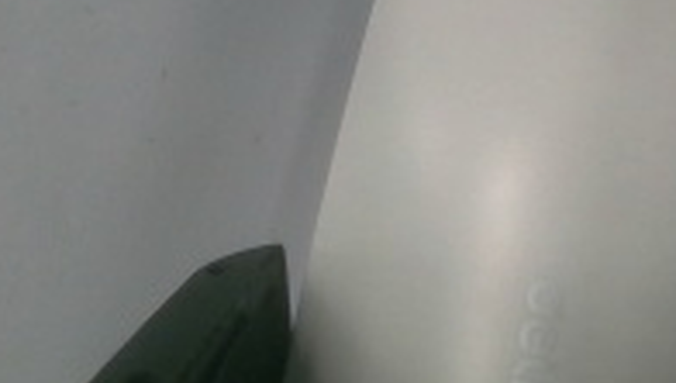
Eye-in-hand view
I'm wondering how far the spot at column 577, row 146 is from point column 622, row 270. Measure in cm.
1.5 cm
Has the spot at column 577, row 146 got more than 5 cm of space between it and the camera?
yes
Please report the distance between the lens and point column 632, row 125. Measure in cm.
8.1 cm
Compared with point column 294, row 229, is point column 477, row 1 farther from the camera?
no
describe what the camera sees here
A blurry close-up of a shiny pale surface with faint raised lettering on the right, a plain grey surface on the left, and a dark gripper fingertip at the bottom.
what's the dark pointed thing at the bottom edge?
It looks like the tip of a gripper finger.
